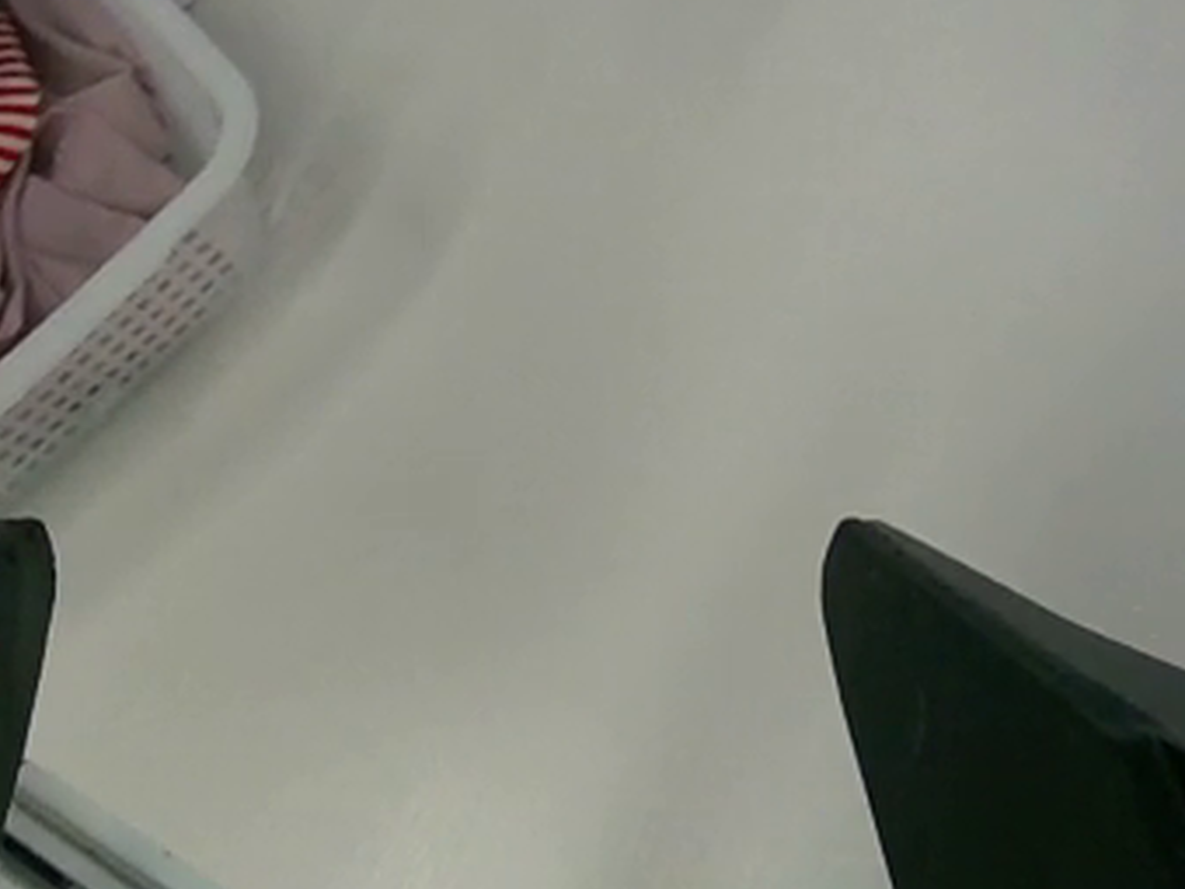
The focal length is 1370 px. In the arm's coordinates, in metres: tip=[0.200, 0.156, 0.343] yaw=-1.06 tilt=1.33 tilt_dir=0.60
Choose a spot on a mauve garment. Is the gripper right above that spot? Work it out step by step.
Mauve garment: at (92, 179)
Going straight down, the gripper lands at: (795, 863)
Gap right in the image: about -0.238 m
Gap up in the image: about 0.262 m
Image right, in the arm's axes = (cos(yaw), sin(yaw)) = (cos(-1.06), sin(-1.06)) = (0.489, -0.872)
Image up, in the arm's axes = (-sin(yaw), cos(yaw)) = (0.872, 0.489)
Move = gap right * image right + gap up * image up = -0.238 * (0.489, -0.872) + 0.262 * (0.872, 0.489) = (0.112, 0.336) m
Target = tip + move = (0.200, 0.156) + (0.112, 0.336) = (0.312, 0.492) m
Distance to move = sqrt(0.112^2 + 0.336^2) = 0.354 m
Lined up (within 0.02 m)? 0.354 >= 0.02, so no
